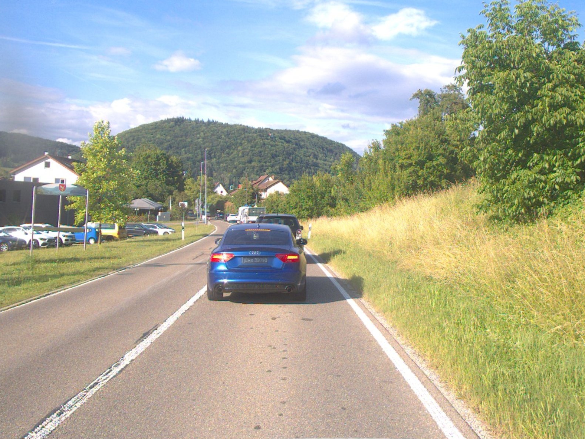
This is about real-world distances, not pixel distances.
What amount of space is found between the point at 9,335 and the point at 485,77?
13.6 meters

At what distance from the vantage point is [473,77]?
1597 centimetres

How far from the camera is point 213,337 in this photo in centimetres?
780

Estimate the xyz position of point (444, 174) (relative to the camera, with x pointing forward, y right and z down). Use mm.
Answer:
(46967, 12059, -3351)

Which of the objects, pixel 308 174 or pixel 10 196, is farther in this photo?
pixel 308 174

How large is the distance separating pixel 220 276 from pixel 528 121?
393 inches

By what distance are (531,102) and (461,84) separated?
1937mm

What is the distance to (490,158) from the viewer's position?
16.2 m

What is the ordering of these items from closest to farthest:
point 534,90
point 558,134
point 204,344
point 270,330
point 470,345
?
1. point 470,345
2. point 204,344
3. point 270,330
4. point 534,90
5. point 558,134

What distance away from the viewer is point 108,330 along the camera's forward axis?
26.8ft

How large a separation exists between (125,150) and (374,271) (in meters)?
29.8

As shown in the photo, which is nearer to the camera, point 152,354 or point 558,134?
point 152,354

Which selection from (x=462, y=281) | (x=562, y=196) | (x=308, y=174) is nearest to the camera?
(x=462, y=281)

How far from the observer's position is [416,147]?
46.0 metres

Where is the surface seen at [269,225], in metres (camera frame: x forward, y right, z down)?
(11.34, -0.43, 0.11)

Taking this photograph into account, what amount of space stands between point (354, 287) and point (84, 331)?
6829 mm

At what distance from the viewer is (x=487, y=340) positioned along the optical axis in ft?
21.7

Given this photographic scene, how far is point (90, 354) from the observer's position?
6687 mm

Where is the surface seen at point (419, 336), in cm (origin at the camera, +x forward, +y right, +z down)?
(742, 158, 139)

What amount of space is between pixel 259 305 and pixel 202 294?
74.6 inches

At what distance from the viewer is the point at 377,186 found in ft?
130

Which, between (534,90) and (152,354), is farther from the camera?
(534,90)

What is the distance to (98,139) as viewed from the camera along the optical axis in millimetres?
40570
